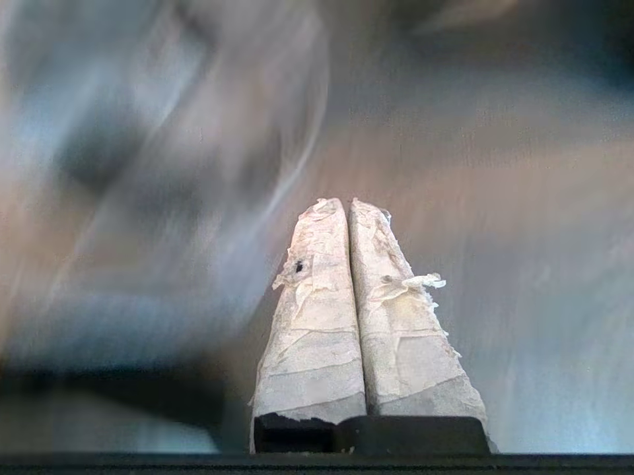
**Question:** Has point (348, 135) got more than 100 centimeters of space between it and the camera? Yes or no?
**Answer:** No

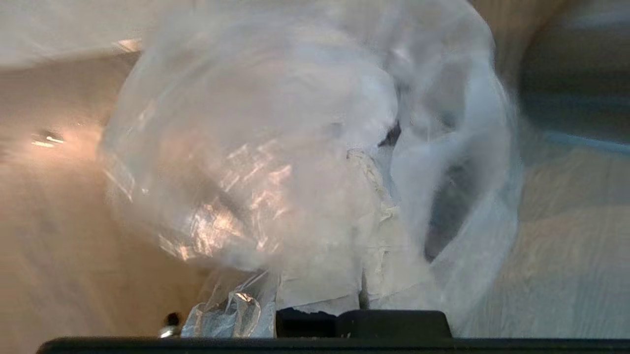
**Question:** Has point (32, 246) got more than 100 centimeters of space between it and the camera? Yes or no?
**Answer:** No

